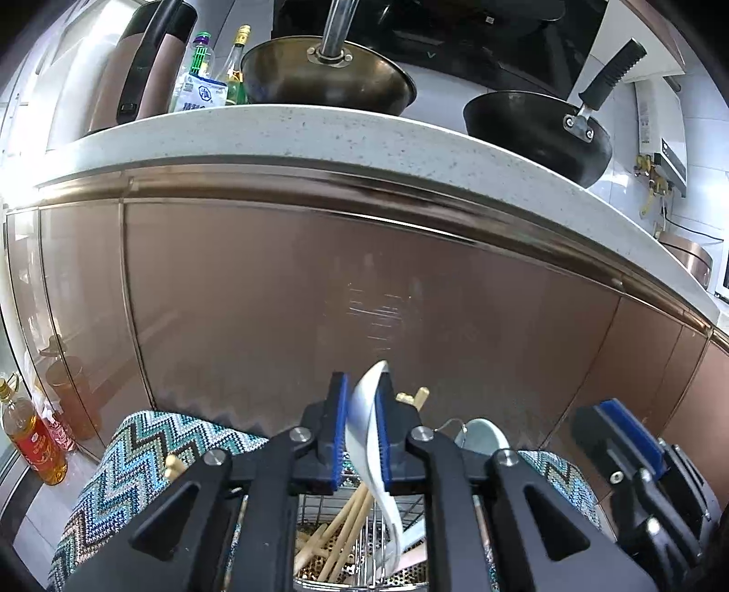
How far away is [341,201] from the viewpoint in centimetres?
20.0

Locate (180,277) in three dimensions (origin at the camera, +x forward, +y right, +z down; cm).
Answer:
(22.4, -17.0, -2.8)

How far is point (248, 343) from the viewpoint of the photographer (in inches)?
9.84

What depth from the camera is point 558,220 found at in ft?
0.626

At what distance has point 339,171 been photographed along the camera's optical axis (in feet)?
0.624

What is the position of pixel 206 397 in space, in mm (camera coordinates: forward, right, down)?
(281, -182, 107)

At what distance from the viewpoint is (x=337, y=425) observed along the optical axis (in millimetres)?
85

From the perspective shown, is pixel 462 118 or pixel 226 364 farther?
pixel 462 118

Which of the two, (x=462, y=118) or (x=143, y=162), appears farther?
(x=462, y=118)

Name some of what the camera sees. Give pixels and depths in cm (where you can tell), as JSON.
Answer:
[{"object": "white spoon", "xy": [367, 405]}, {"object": "perforated metal utensil holder", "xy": [364, 579]}, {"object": "zigzag-patterned cloth", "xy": [136, 455]}, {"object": "pale blue spoon", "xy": [482, 437]}, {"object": "speckled countertop", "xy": [318, 132], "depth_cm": 17.4}]

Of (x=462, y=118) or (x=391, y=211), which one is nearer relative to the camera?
(x=391, y=211)

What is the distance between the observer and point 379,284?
22.6 centimetres

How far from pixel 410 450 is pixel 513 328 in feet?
0.706

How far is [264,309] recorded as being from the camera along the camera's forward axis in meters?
0.236

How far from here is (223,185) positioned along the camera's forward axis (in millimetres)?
193

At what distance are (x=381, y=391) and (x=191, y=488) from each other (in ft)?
0.246

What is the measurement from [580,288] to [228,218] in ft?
1.114

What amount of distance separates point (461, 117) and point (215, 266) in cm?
77.7
